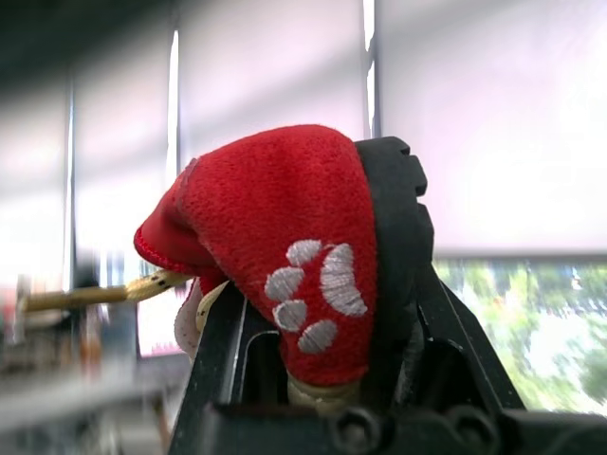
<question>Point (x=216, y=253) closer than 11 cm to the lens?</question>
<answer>yes</answer>
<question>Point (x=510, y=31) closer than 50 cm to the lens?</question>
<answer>no</answer>
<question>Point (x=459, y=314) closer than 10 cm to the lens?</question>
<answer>yes</answer>
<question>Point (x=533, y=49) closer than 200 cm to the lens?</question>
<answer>yes</answer>
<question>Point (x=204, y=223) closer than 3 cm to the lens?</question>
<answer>no</answer>
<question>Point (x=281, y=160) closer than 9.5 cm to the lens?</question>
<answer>yes</answer>
